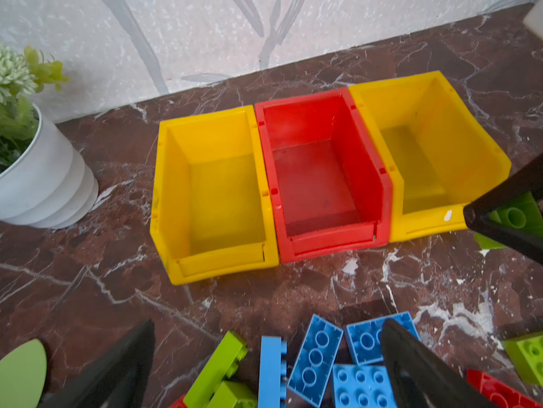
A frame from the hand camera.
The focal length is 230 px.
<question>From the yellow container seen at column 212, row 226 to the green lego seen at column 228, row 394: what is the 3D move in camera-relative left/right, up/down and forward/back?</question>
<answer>4.1 centimetres right, 11.9 centimetres down, 11.6 centimetres back.</answer>
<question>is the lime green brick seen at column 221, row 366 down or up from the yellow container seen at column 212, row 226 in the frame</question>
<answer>Down.</answer>
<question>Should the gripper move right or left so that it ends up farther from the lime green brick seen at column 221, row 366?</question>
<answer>Right.</answer>
